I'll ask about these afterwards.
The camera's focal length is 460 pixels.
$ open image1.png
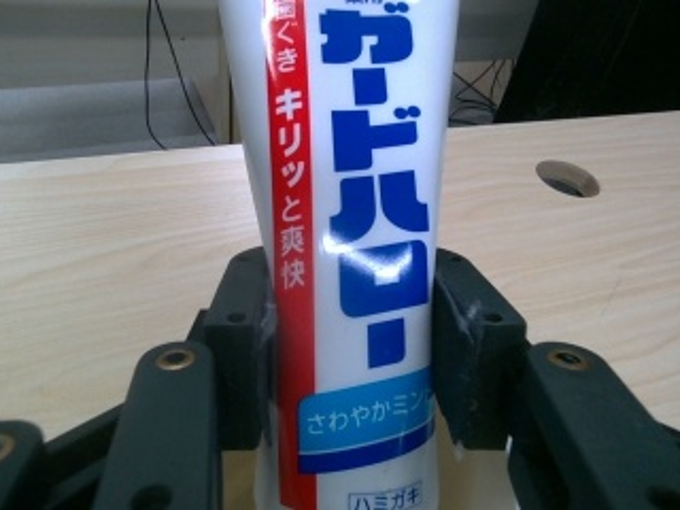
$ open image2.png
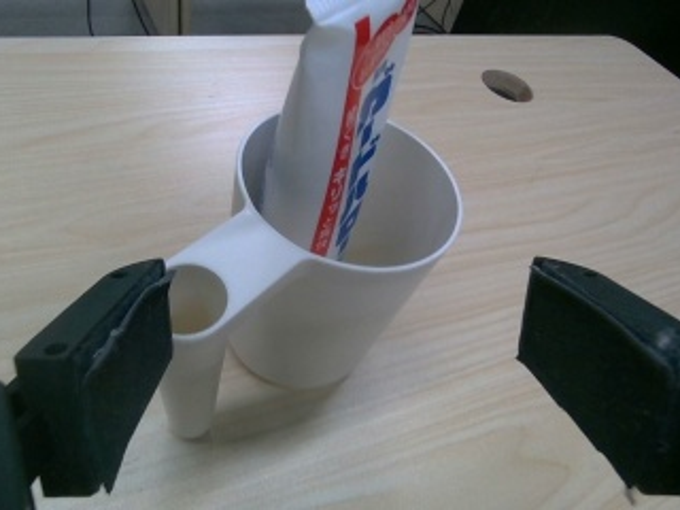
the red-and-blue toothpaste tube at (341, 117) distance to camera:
12.2 cm
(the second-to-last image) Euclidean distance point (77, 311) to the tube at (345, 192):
19.2 cm
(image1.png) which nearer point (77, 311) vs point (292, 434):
point (292, 434)
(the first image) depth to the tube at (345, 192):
8.3 cm
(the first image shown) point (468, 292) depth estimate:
8.8 cm
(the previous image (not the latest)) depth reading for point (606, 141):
43.3 cm
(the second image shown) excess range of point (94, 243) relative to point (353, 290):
8.4 cm
